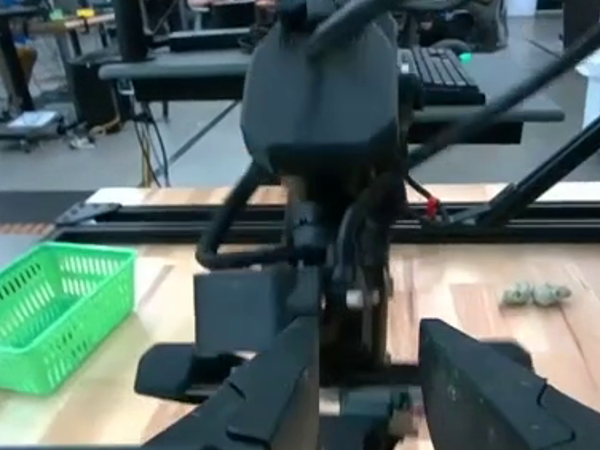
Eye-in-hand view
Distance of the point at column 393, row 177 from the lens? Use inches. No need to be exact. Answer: 9 in.
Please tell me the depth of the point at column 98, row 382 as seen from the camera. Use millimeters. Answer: 411 mm.
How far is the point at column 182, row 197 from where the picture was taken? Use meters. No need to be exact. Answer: 0.73 m.
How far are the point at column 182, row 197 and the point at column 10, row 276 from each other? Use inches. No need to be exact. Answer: 11 in.
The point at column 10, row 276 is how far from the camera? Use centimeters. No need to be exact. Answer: 48 cm.
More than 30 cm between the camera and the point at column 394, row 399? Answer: No.
